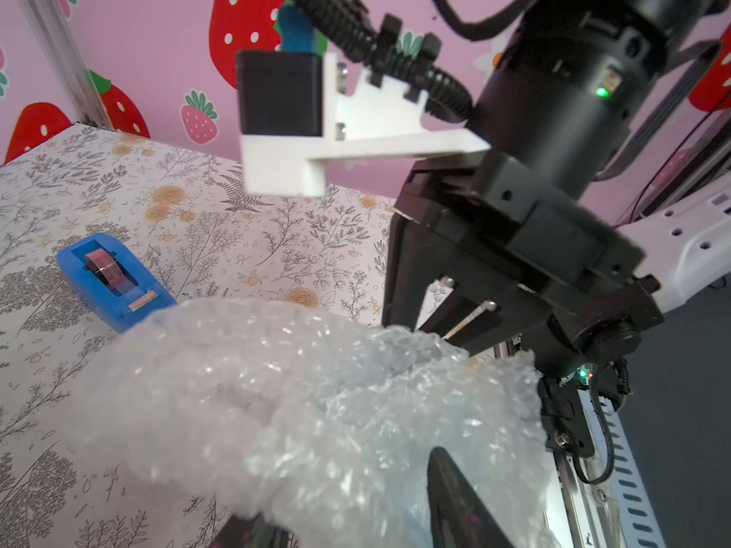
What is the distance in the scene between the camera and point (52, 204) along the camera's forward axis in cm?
40.8

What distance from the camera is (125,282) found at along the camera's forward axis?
30.4 cm

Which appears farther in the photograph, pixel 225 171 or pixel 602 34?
pixel 225 171

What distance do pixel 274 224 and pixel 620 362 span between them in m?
0.464

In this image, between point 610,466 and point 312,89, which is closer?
point 312,89

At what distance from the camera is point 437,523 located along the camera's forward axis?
0.074m

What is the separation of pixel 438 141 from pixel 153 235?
0.418m

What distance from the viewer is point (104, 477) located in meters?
0.240

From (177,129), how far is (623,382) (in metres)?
0.762

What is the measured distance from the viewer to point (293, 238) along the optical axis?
43.1 cm

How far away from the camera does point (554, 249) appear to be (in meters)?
0.100

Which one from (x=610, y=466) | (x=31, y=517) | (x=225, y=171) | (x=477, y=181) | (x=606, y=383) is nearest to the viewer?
(x=477, y=181)

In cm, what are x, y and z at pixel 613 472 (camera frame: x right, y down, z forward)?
(24.3, 18.2, 29.3)

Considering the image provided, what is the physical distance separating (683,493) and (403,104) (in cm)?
42.7

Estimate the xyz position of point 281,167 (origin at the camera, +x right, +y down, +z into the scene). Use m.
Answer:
(-0.031, -0.037, 0.114)

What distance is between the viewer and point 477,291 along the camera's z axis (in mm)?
125

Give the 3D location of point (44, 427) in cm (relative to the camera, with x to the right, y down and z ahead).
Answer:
(-26.8, 12.0, 25.5)

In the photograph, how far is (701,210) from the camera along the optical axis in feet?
0.774

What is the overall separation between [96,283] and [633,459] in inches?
21.76

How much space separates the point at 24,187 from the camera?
0.420 meters

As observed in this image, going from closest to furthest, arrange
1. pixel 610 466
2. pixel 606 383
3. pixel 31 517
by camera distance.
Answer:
pixel 31 517, pixel 610 466, pixel 606 383

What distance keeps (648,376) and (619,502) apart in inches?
6.22

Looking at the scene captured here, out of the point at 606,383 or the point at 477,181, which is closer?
the point at 477,181
